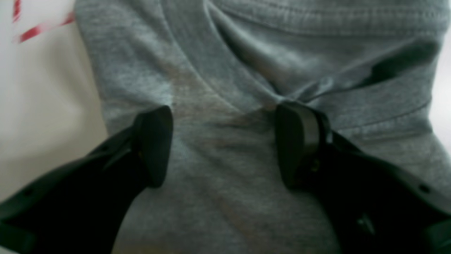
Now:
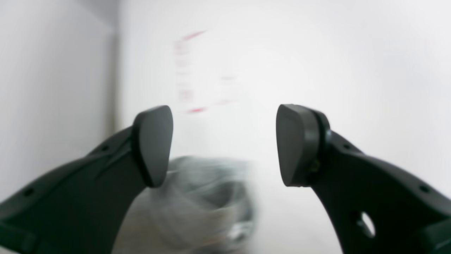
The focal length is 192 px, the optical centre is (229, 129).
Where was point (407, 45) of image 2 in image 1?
out of view
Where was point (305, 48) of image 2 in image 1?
out of view
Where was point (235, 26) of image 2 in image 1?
out of view
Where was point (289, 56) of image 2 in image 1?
out of view
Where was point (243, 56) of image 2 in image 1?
out of view
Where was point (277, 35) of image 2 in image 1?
out of view
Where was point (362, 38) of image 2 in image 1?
out of view
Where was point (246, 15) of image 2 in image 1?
out of view
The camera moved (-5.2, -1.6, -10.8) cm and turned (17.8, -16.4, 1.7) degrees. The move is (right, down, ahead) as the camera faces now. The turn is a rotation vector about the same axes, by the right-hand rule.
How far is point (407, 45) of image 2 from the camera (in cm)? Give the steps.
Same point in image 1: out of view, so can't triangulate
Estimated depth ≈ 21.2 cm
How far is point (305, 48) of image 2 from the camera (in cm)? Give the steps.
Same point in image 1: out of view, so can't triangulate
Estimated depth ≈ 25.7 cm
